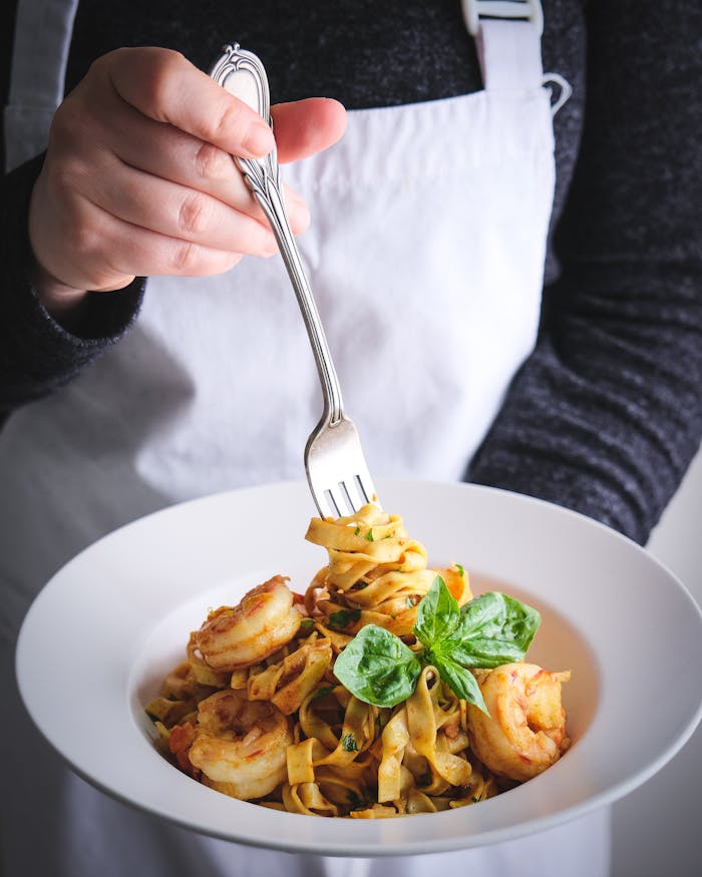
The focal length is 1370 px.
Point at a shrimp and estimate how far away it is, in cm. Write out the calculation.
Position in the image: (519, 721)
Edge pixels: (510, 778), (529, 664)
Size in pixels = √((529 - 510)² + (778 - 664)²) = 116 px
Physical size ≈ 4.2 cm
Depth = focal length · physical size / size in pixels = 1370 · 4.2 / 116 = 49.6 cm
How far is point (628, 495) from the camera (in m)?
0.697
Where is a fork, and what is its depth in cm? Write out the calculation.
Position in the image: (334, 428)
Edge pixels: (234, 47), (350, 512)
Size in pixels = √((350 - 234)² + (512 - 47)²) = 479 px
Physical size ≈ 18.8 cm
Depth = focal length · physical size / size in pixels = 1370 · 18.8 / 479 = 53.8 cm
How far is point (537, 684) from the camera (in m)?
0.498
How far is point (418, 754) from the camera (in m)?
0.500
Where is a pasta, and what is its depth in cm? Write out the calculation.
Position in the image: (368, 695)
Edge pixels: (148, 704), (567, 677)
Size in pixels = √((567 - 148)² + (704 - 677)²) = 420 px
Physical size ≈ 15.5 cm
Depth = focal length · physical size / size in pixels = 1370 · 15.5 / 420 = 50.6 cm
